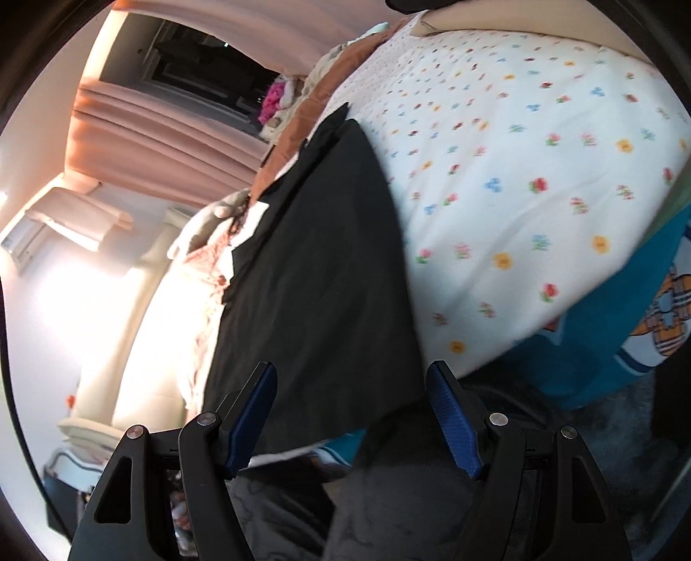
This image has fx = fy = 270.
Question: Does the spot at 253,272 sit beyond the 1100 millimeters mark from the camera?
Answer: No.

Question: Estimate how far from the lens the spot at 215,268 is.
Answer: Approximately 1127 millimeters.

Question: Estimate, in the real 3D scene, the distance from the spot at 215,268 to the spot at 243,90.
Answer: Approximately 1473 millimeters.

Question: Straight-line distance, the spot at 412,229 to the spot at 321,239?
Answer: Approximately 101 millimeters.

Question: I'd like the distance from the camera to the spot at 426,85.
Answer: Approximately 205 millimeters.

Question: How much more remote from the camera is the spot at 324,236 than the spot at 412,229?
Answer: Approximately 75 millimeters.

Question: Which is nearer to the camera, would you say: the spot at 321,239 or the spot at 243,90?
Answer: The spot at 321,239.

